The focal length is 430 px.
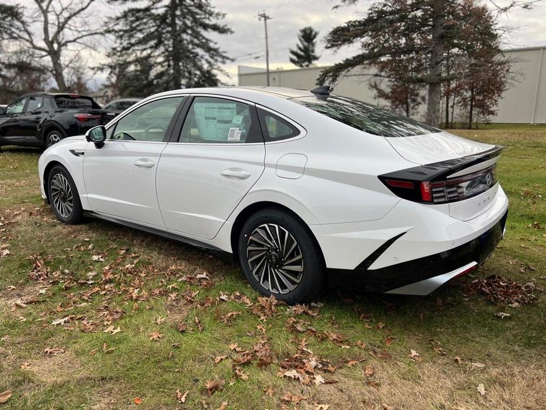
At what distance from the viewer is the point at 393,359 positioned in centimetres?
268

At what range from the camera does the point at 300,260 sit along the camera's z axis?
10.1ft

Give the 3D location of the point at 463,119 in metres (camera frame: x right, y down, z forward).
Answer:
(12.57, -5.68, 28.22)

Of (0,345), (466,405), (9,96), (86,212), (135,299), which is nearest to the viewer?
(466,405)

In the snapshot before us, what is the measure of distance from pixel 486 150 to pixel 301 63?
207 ft

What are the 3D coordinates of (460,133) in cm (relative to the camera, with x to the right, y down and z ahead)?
(838, -320, 1905)

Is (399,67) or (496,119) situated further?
(496,119)

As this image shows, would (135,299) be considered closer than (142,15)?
Yes

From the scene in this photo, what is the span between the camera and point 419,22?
1304cm

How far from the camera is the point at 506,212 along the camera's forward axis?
3.40 metres

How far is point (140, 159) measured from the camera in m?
4.01

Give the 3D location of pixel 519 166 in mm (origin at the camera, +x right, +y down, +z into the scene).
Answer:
(4997, -785, 8664)

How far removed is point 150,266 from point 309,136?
6.75ft

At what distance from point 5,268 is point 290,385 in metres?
3.05

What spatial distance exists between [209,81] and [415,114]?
14332mm

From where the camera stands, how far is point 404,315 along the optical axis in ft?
10.5

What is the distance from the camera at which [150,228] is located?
414 centimetres

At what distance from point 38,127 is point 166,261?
822 cm

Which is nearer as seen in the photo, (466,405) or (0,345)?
(466,405)

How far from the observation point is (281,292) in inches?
129

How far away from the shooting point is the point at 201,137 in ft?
12.1

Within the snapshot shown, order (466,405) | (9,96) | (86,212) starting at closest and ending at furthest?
(466,405), (86,212), (9,96)

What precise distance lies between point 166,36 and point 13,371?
27618mm
